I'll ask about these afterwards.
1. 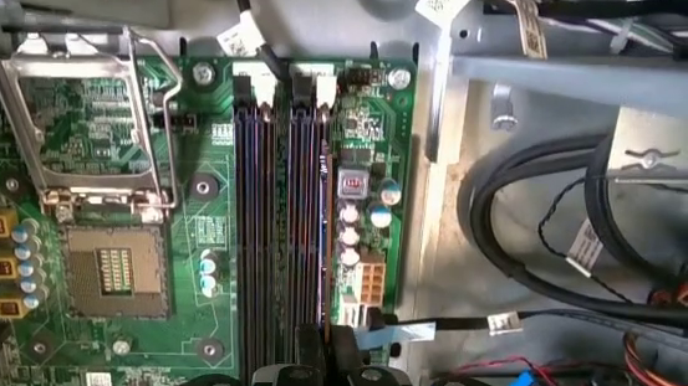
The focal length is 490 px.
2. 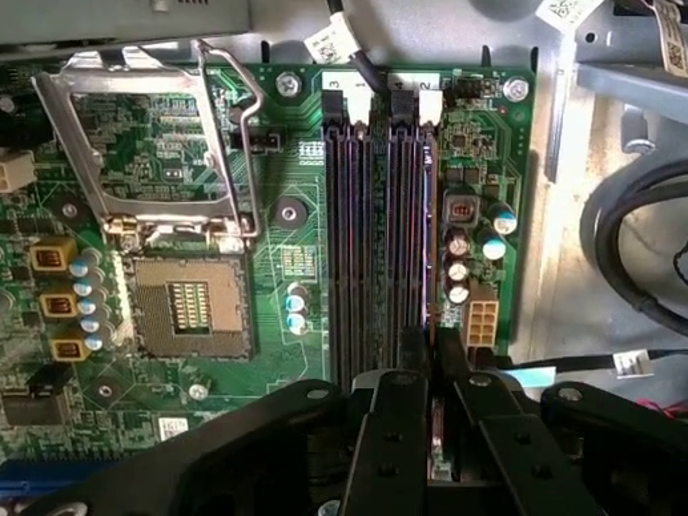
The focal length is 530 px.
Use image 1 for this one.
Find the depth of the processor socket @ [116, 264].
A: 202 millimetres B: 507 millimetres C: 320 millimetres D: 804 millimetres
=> A
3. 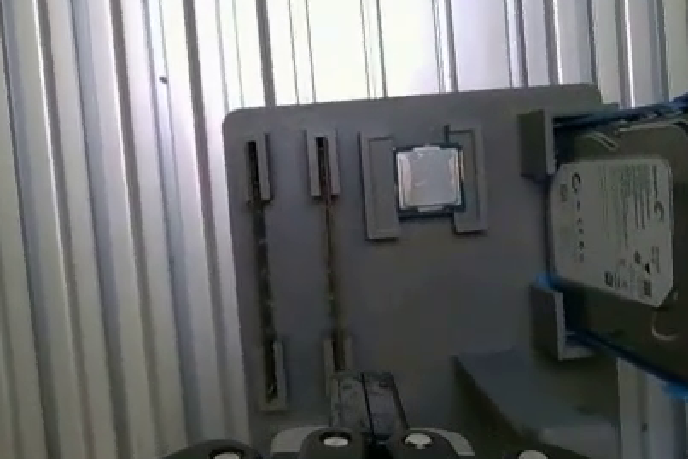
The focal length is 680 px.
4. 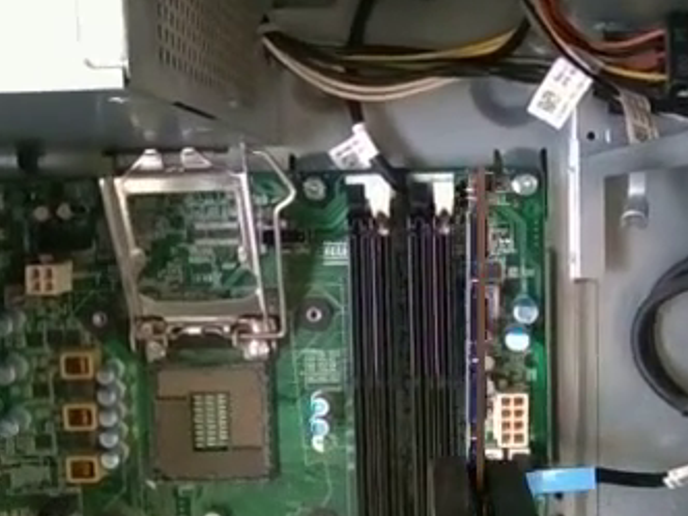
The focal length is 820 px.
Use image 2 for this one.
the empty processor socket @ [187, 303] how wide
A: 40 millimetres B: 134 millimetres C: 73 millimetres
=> A
